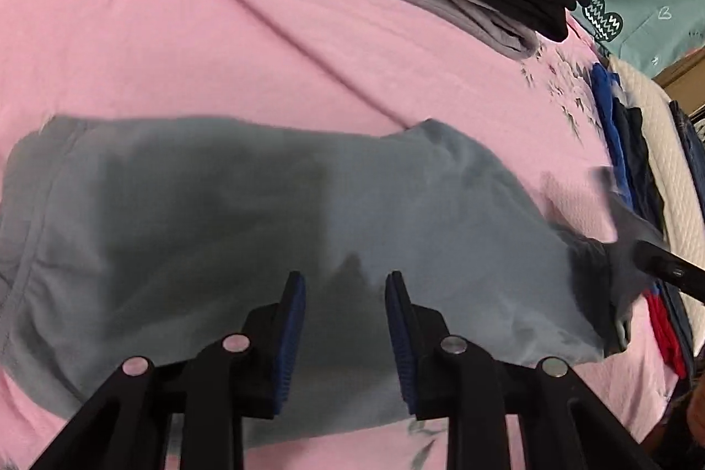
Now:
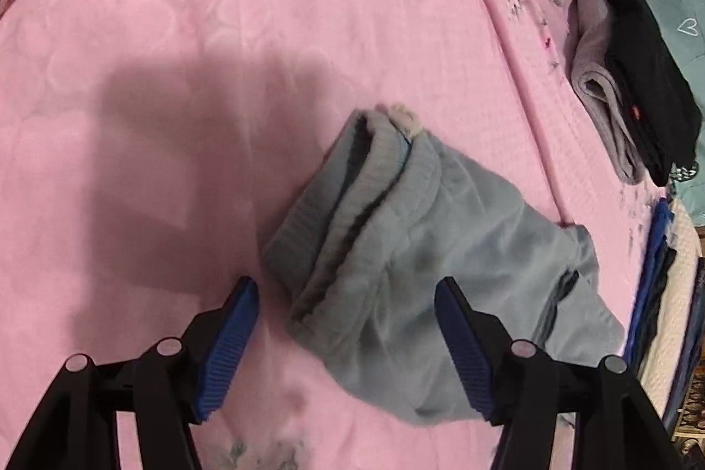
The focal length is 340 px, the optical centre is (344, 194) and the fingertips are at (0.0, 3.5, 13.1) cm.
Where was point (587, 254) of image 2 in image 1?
[464, 154]
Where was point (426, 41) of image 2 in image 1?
[115, 36]
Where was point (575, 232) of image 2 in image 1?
[421, 133]
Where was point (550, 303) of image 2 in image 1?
[428, 233]
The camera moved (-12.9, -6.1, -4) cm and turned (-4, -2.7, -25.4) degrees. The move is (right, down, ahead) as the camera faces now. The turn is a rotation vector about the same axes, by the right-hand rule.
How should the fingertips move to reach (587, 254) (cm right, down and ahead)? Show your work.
In image 1: (464, 154)
Lens distortion: too large to triangulate
Estimated depth ~ 25.6 cm
Right of the camera ~ 22.9 cm
Down from the camera ~ 5.7 cm
From the fingertips = (right, down, depth) - fingertips = (22.9, 5.7, 25.6) - (0.0, 3.5, 13.1) = (22.9, 2.2, 12.5) cm
If I closed now, would that point be between the fingertips? no
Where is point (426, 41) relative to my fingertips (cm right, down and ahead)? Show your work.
In image 1: (115, 36)
Lens distortion: too large to triangulate
Estimated depth ~ 19.4 cm
Right of the camera ~ 5.2 cm
Down from the camera ~ -9.7 cm
From the fingertips = (right, down, depth) - fingertips = (5.2, -9.7, 19.4) - (0.0, 3.5, 13.1) = (5.2, -13.2, 6.3) cm
If I closed now, would that point be between the fingertips? no
